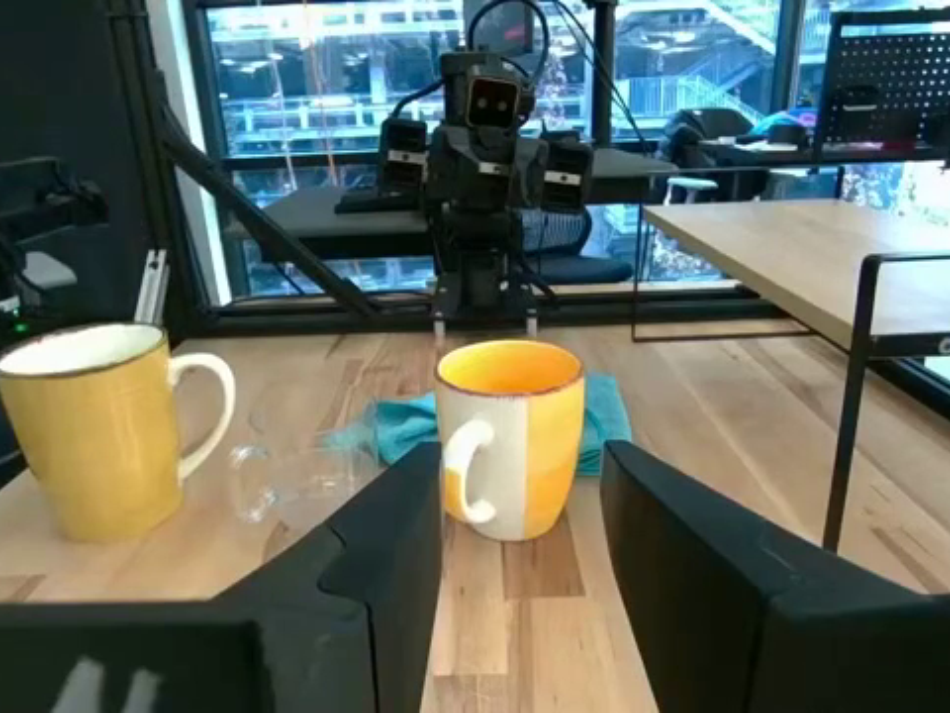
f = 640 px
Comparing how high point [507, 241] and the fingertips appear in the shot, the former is higher.
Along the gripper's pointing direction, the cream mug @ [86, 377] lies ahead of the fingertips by 23.1 centimetres.
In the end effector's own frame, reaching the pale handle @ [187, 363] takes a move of 19.0 centimetres left, 9.0 centimetres down and 28.0 centimetres forward.
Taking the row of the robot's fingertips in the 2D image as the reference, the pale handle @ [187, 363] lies above it.
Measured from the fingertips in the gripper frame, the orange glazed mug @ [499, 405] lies 0.4 centimetres right, 8.7 centimetres down and 21.2 centimetres forward.
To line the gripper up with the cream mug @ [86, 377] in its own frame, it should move 22.4 centimetres left and 7.9 centimetres down.
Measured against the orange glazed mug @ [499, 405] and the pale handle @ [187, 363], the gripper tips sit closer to the orange glazed mug.
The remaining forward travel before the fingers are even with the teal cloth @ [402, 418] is 37.4 centimetres.
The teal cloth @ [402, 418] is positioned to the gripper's left.
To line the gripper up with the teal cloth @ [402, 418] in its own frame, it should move 6.6 centimetres left and 17.4 centimetres down.
